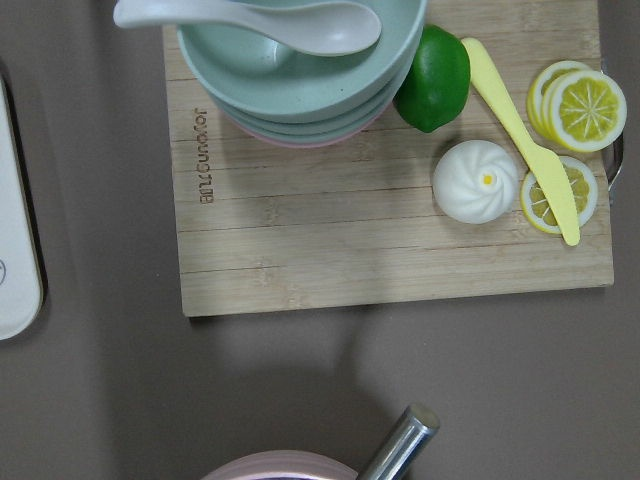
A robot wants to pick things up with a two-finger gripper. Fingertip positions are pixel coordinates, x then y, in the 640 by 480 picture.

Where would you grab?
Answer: [[455, 130], [484, 236]]

